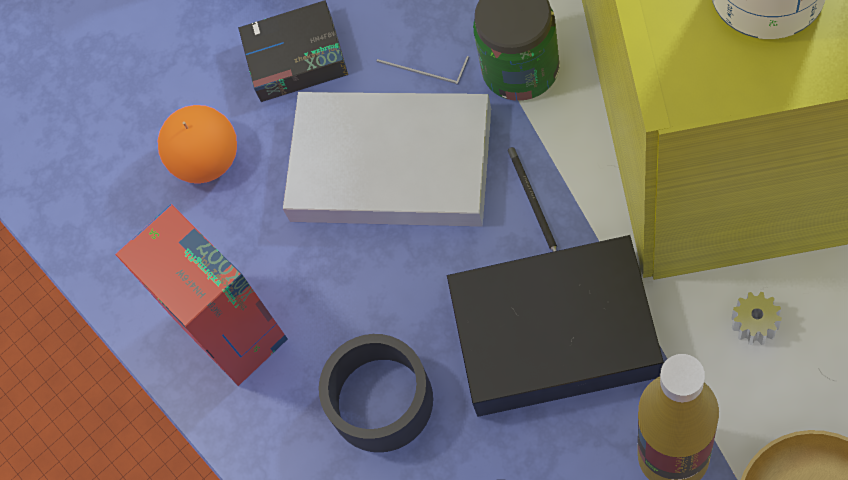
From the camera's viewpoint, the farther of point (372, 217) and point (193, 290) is point (372, 217).
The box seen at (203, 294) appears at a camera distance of 1.1m.
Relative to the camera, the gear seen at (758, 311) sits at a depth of 1.2m.
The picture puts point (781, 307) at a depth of 1.2m.
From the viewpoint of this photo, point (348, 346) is 1.2m away.
